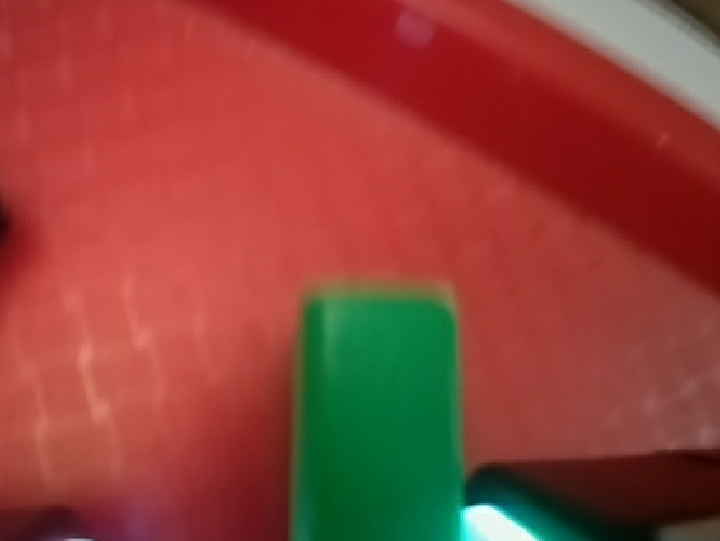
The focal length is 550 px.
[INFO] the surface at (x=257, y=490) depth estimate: 8 centimetres
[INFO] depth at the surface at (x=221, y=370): 8 centimetres
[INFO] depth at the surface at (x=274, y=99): 9 centimetres
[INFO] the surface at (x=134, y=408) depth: 7 centimetres
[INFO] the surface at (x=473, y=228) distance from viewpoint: 10 centimetres
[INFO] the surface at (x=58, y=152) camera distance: 8 centimetres
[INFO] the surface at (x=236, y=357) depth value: 8 centimetres
